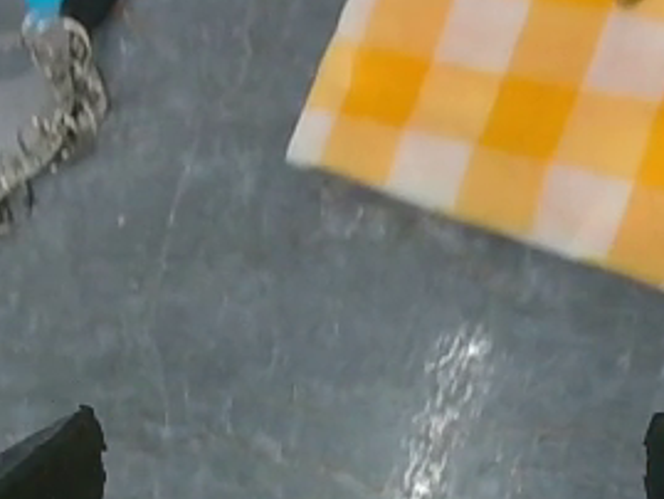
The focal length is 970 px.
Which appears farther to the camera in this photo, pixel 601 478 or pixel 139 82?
pixel 139 82

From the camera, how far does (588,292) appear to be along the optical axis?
11.19 inches

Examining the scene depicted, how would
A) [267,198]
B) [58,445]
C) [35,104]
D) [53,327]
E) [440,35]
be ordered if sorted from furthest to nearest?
[35,104], [53,327], [267,198], [440,35], [58,445]

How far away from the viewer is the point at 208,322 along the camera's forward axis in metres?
0.344

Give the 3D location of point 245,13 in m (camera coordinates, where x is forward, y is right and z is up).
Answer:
(0.362, -0.031, 0.086)

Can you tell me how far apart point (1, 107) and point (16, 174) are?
0.032m

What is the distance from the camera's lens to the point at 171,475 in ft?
1.111

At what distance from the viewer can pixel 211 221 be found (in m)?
0.351

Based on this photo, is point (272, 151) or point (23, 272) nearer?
point (272, 151)

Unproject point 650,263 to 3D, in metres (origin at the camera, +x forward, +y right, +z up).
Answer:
(0.270, 0.091, -0.004)

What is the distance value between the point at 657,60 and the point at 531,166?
4.8cm

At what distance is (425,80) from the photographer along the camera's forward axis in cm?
31.3

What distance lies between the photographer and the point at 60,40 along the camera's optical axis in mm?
400

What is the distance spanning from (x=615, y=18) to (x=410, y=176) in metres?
0.078

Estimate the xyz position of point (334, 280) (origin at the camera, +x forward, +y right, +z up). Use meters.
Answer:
(0.324, 0.001, -0.011)

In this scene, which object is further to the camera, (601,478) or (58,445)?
(601,478)

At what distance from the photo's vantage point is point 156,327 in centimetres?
35.3

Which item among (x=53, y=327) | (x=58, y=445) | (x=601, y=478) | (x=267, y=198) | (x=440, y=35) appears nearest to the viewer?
(x=58, y=445)

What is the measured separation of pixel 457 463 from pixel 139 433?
0.398ft

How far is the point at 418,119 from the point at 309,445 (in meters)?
0.112

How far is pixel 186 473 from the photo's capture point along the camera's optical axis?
33.6 centimetres

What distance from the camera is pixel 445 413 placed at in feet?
0.976

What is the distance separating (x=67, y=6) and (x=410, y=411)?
0.218 meters
